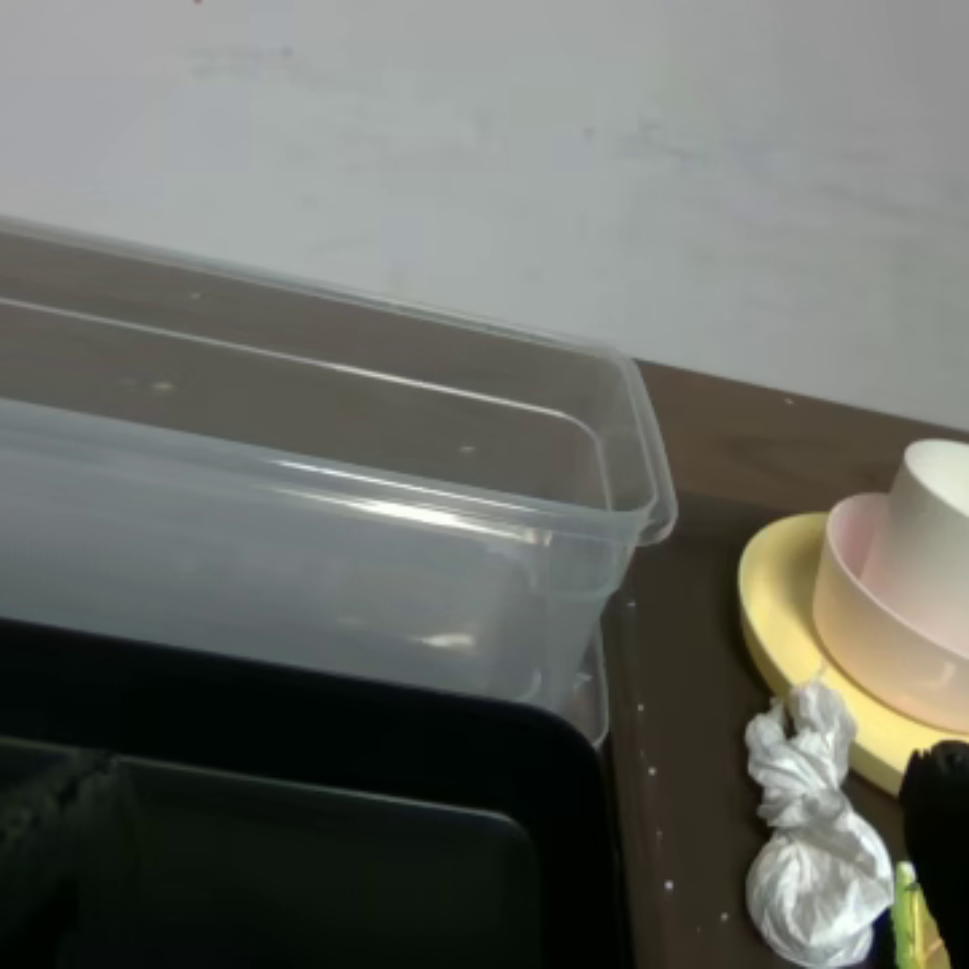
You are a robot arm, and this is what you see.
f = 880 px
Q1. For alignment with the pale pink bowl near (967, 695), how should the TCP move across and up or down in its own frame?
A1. right 17.4cm, down 14.8cm

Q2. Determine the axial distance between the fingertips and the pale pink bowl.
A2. 19.6cm

